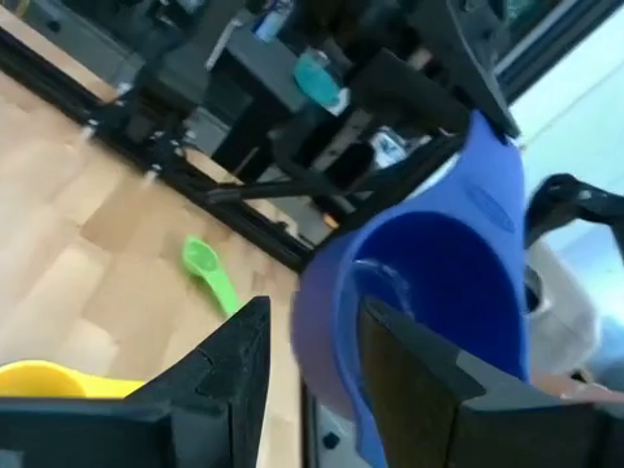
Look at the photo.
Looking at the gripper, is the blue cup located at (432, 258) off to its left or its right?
Right
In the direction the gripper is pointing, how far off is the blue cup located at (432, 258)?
Roughly 2.0 inches
